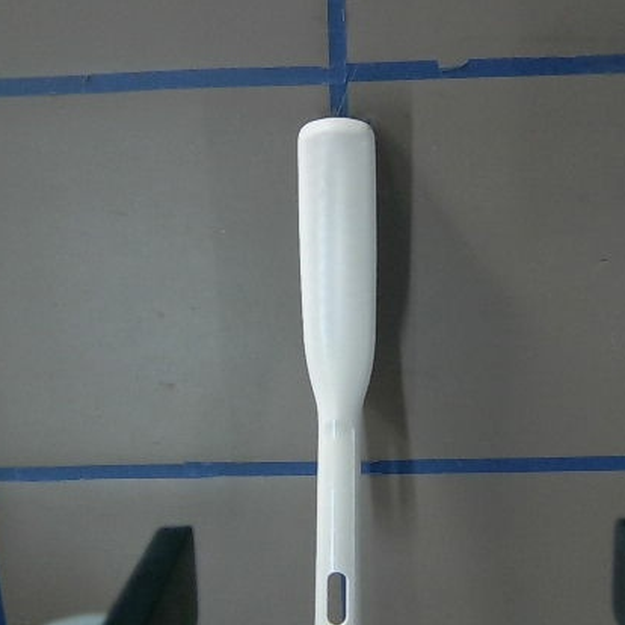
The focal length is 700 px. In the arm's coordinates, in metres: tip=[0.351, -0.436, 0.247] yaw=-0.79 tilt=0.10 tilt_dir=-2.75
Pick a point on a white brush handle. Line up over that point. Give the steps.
White brush handle: at (337, 150)
Going straight down, the gripper lands at: (385, 306)
Gap right in the image ≈ -0.024 m
Gap up in the image ≈ 0.091 m
Image right, in the arm's axes = (cos(yaw), sin(yaw)) = (cos(-0.79), sin(-0.79)) = (0.704, -0.710)
Image up, in the arm's axes = (-sin(yaw), cos(yaw)) = (0.710, 0.704)
Move = gap right × image right + gap up × image up = -0.024 × (0.704, -0.710) + 0.091 × (0.710, 0.704) = (0.048, 0.081) m
New position = tip + move = (0.351, -0.436) + (0.048, 0.081) = (0.399, -0.355) m
Length of the move = √(0.048² + 0.081²) = 0.094 m
Lined up before the move (within 0.02 m)? 0.094 ≥ 0.02, so no
